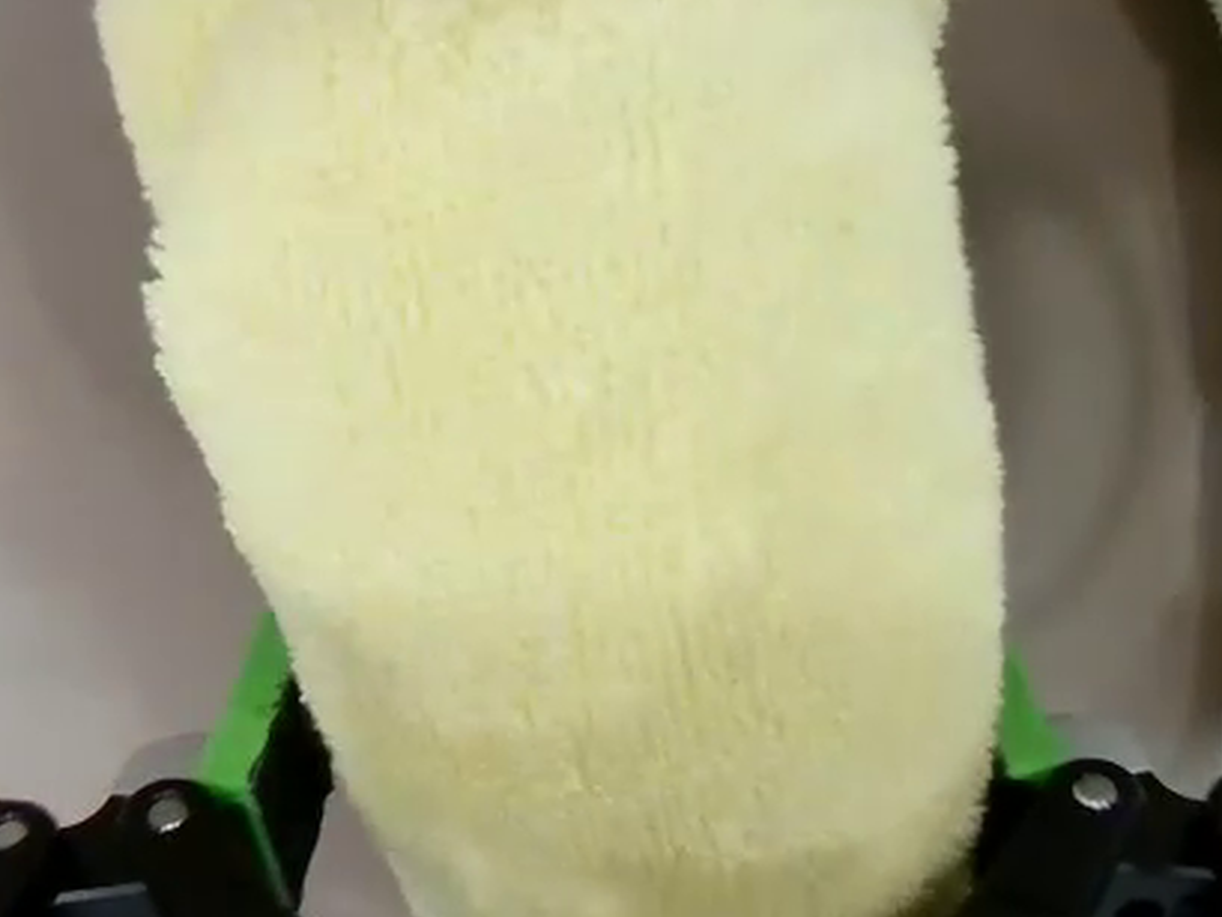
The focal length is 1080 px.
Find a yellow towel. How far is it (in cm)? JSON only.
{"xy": [533, 106], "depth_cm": 7.6}
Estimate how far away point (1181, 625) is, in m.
0.179
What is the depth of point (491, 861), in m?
0.095
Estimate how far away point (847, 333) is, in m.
0.083
